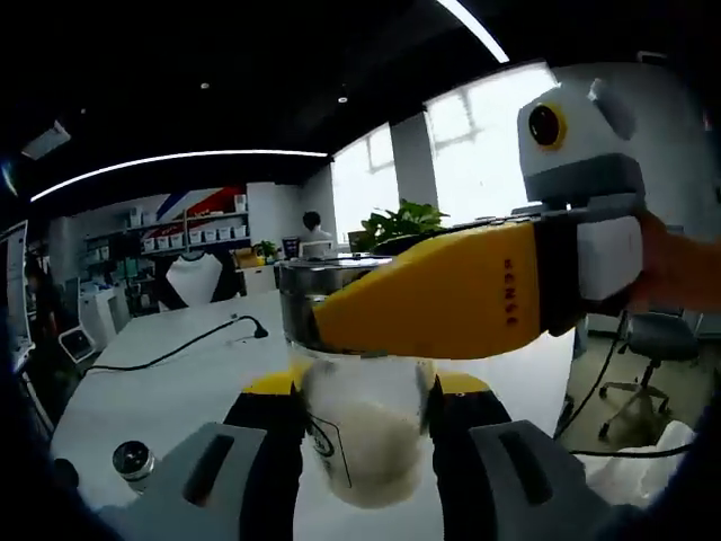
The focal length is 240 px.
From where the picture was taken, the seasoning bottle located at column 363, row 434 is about 0.071 m away.
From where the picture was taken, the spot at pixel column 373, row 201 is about 3.487 m away.
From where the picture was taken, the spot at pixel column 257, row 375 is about 0.347 m away.
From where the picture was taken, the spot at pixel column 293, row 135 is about 3.355 m away.
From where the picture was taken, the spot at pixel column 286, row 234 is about 5.049 m away.
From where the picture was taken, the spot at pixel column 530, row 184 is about 0.113 m away.
